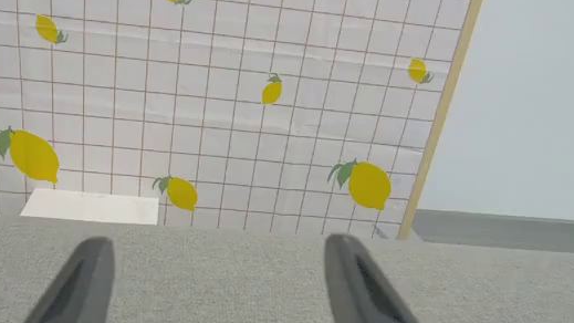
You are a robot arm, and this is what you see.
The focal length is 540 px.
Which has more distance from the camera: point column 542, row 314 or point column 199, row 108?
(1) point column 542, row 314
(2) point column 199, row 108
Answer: (2) point column 199, row 108
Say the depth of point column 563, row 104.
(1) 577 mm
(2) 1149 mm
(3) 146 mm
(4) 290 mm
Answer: (2) 1149 mm
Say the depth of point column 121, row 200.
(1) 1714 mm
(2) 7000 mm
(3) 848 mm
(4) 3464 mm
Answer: (3) 848 mm
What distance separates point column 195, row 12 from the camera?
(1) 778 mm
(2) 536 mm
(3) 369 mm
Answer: (1) 778 mm
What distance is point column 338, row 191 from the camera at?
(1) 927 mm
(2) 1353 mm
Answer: (1) 927 mm
